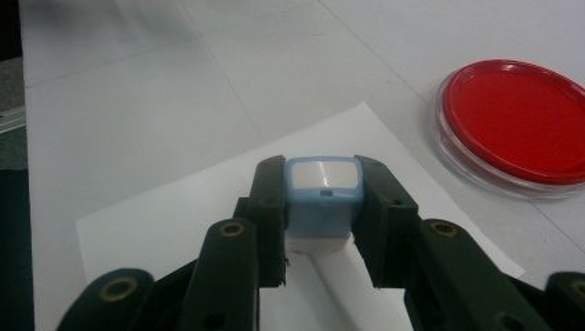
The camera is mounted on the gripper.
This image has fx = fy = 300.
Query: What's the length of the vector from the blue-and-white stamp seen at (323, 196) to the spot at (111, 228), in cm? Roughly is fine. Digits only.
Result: 10
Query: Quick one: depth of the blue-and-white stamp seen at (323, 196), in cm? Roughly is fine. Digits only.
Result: 8
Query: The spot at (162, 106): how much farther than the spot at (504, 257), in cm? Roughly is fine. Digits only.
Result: 4
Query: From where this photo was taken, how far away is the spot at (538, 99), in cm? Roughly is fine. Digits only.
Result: 15
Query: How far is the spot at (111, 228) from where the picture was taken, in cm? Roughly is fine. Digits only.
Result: 13
